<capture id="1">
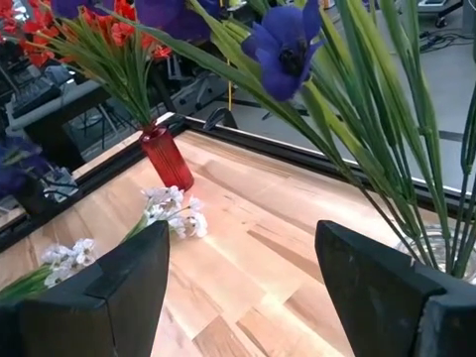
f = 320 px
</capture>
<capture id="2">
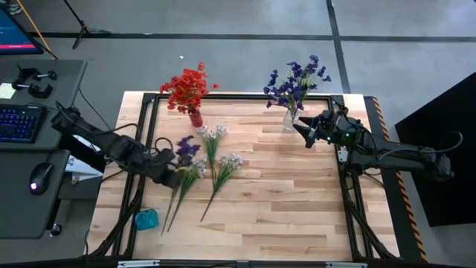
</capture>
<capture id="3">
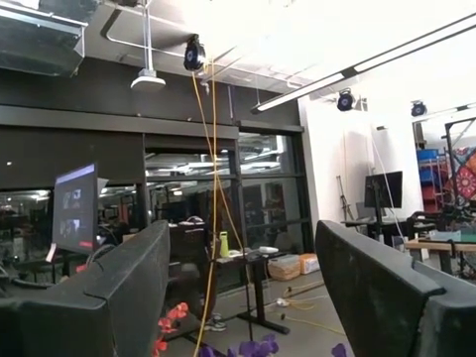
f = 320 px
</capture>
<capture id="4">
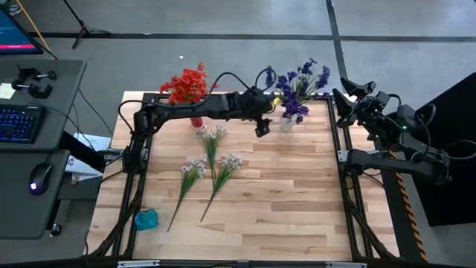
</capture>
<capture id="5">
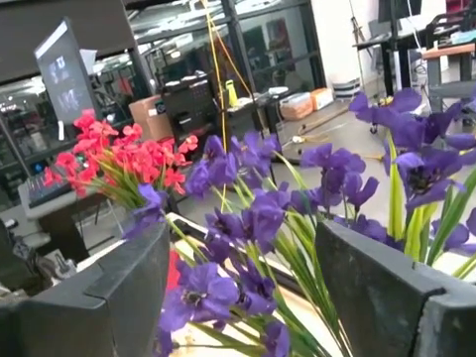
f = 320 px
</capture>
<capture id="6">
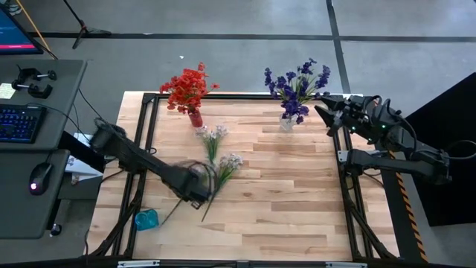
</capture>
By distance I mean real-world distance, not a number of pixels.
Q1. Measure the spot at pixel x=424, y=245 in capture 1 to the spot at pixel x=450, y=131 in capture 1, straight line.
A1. The Euclidean distance from the spot at pixel x=424, y=245 in capture 1 to the spot at pixel x=450, y=131 in capture 1 measures 196.0 cm.

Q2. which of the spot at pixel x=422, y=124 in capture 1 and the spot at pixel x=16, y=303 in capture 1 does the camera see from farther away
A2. Comparing the spot at pixel x=422, y=124 in capture 1 with the spot at pixel x=16, y=303 in capture 1, the object at greater depth is the spot at pixel x=422, y=124 in capture 1.

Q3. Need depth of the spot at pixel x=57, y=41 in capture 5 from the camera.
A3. The spot at pixel x=57, y=41 in capture 5 is at a depth of 101.8 cm.

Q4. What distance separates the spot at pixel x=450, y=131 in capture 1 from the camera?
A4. The spot at pixel x=450, y=131 in capture 1 sits 180.9 cm from the camera.

